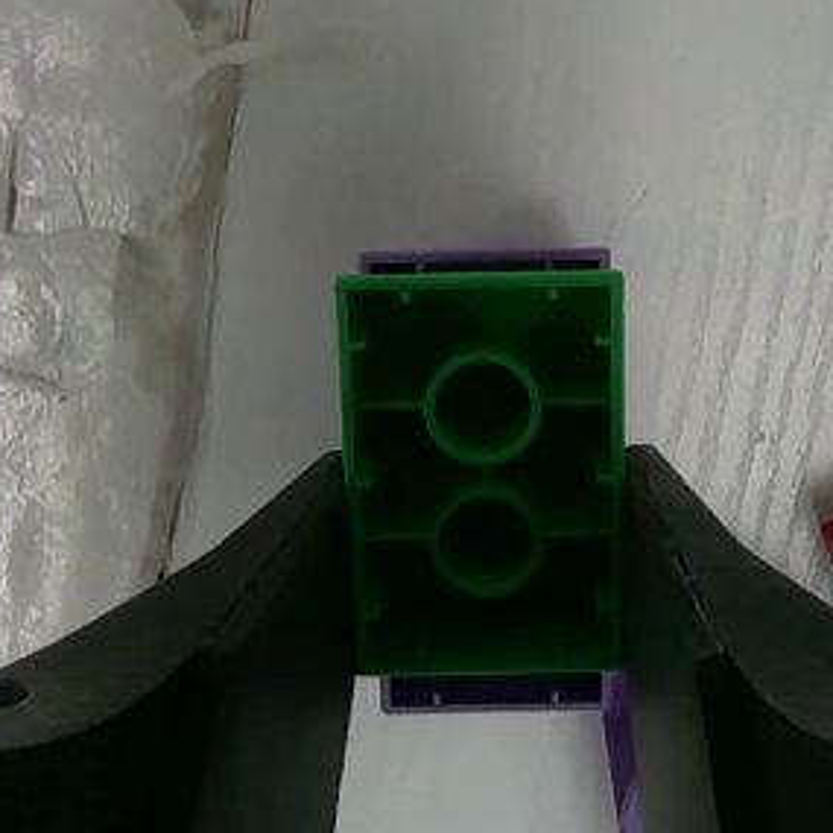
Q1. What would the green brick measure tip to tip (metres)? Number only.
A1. 0.047

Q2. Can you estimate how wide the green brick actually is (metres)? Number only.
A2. 0.032

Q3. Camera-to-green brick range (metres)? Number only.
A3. 0.139

